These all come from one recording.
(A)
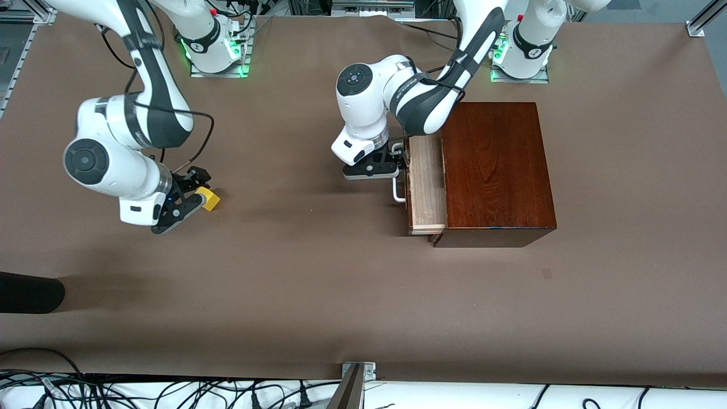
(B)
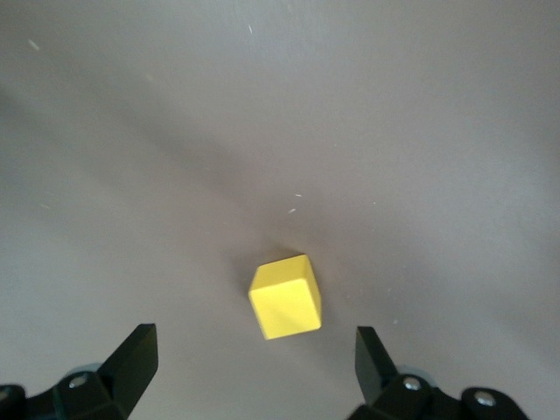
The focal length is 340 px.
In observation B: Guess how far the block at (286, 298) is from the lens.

0.272 m

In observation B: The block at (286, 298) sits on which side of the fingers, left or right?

right

